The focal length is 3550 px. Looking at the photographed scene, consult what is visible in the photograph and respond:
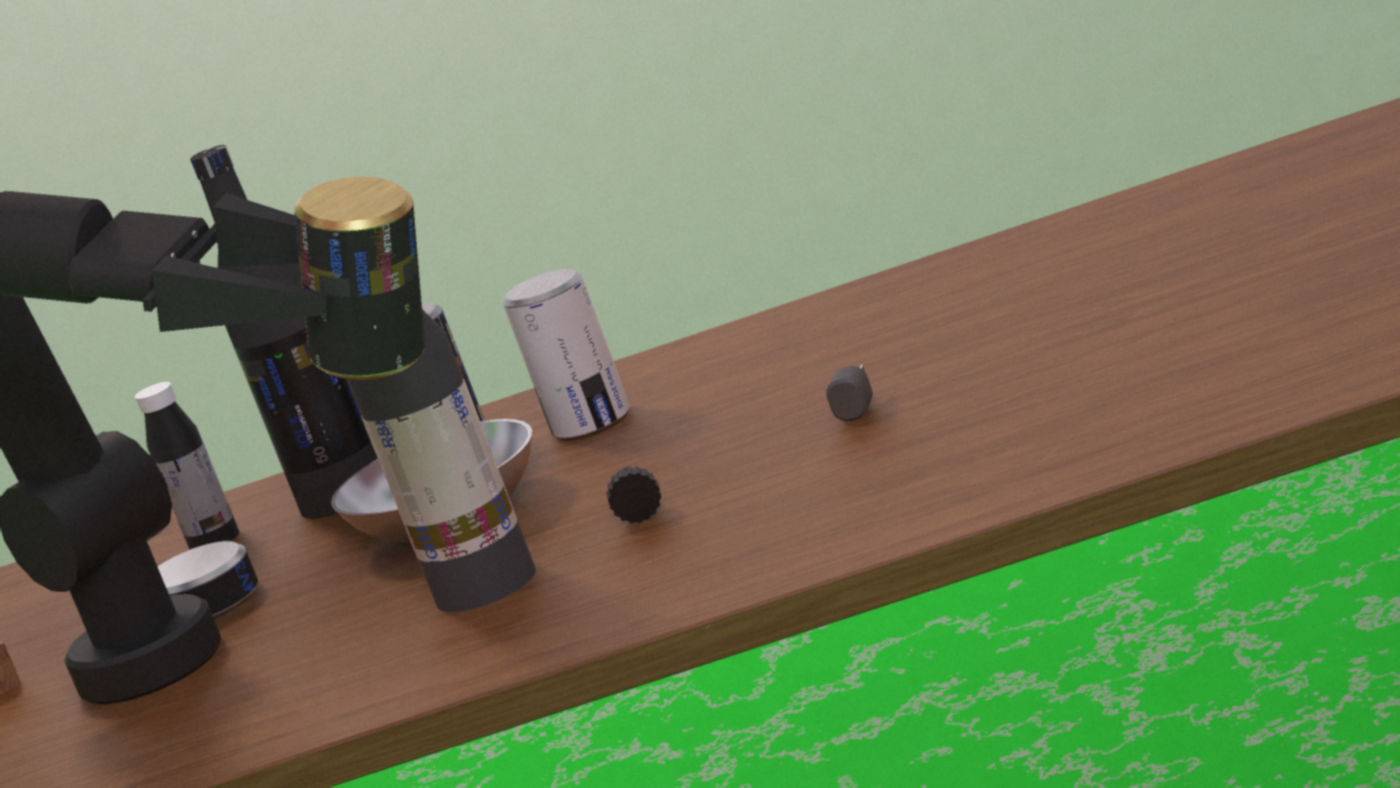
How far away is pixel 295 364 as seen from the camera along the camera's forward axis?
2779 mm

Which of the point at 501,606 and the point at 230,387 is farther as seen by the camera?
the point at 230,387

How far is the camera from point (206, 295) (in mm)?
2216

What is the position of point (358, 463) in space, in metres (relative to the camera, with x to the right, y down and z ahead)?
(-0.270, 0.055, 2.814)

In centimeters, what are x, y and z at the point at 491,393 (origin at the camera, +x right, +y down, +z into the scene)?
(-29.4, -0.1, 501.2)

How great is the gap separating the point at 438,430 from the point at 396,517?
0.179 metres

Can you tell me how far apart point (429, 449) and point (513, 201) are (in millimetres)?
2460

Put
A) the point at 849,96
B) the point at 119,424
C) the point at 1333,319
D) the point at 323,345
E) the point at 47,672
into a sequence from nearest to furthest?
the point at 323,345
the point at 1333,319
the point at 47,672
the point at 849,96
the point at 119,424

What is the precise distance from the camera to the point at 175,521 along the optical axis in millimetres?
2949

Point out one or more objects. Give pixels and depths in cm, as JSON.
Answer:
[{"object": "bottle", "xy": [445, 478], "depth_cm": 247.2}]

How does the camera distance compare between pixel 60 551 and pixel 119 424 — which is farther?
pixel 119 424

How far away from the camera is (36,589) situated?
2902 mm

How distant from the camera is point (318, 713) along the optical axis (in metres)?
2.411

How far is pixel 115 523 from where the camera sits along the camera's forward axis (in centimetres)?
254.5

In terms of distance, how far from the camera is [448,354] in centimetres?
247.2

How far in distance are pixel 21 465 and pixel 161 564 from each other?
21.4cm

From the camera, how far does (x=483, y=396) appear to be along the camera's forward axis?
5015 mm

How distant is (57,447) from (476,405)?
412mm
